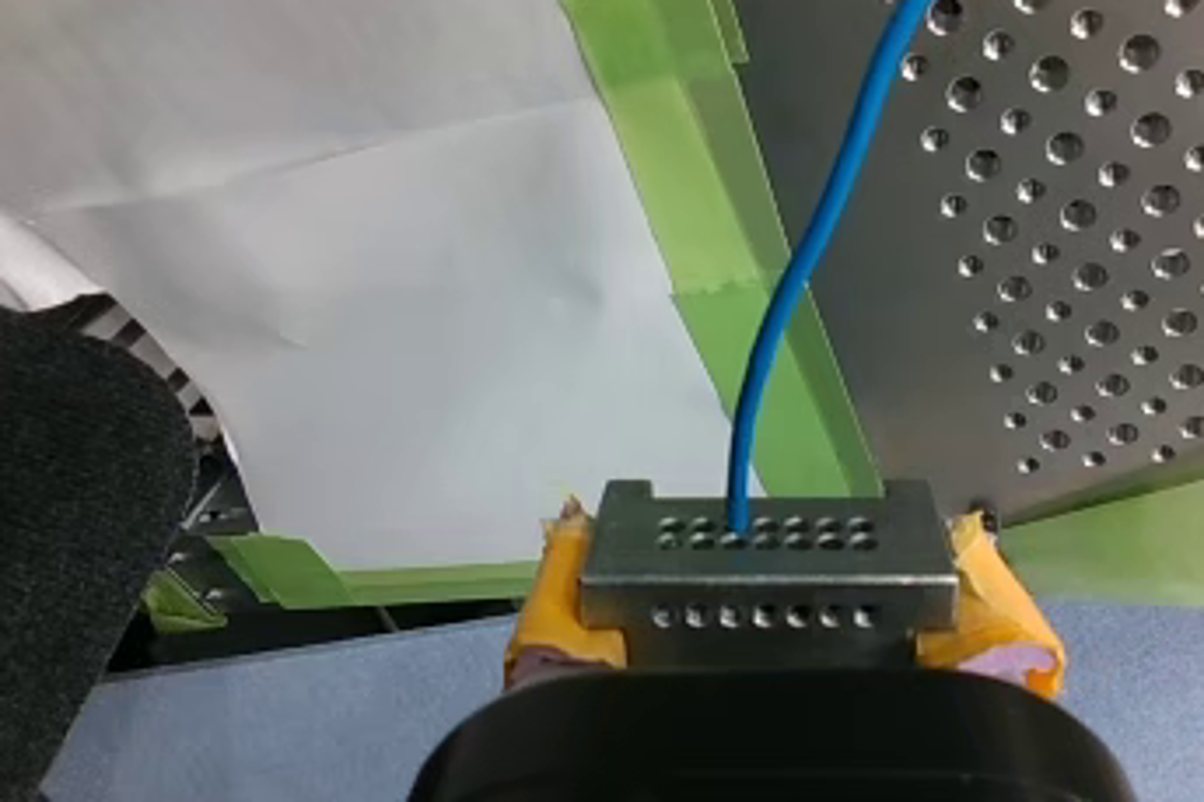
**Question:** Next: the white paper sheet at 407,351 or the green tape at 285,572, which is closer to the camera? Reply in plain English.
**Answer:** The white paper sheet is nearer the lens.

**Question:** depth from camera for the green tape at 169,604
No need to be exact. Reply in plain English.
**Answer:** The camera is 555 millimeters from the green tape at 169,604.

